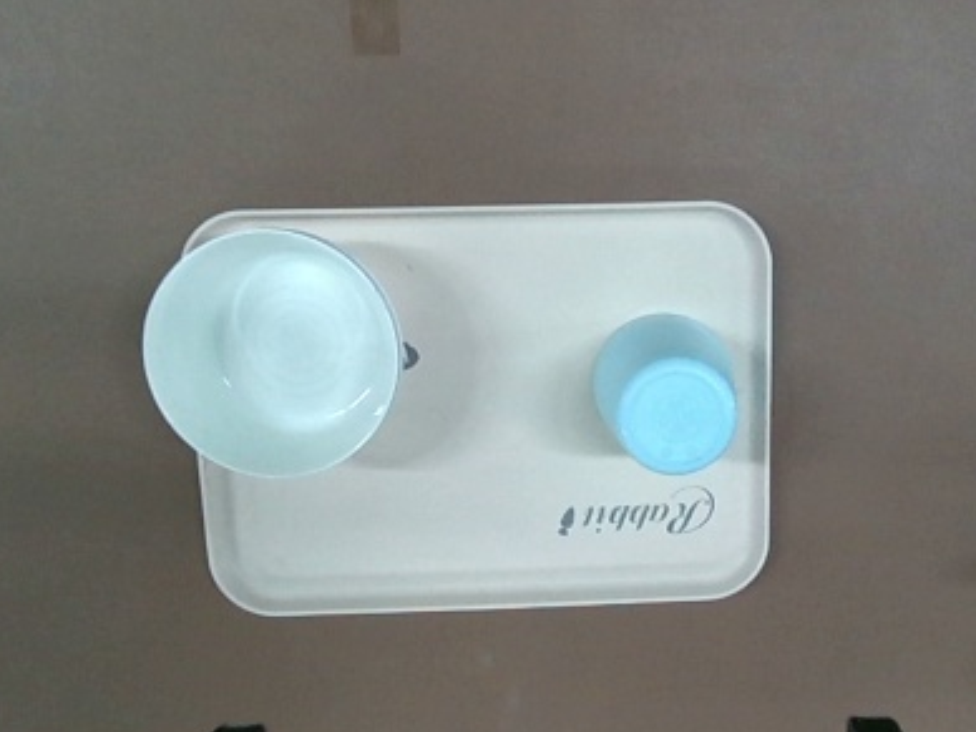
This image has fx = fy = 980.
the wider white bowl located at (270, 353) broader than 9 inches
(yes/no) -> no
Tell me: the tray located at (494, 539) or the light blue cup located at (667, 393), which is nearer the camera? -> the light blue cup
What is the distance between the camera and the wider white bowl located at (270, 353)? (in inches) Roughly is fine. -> about 20 inches
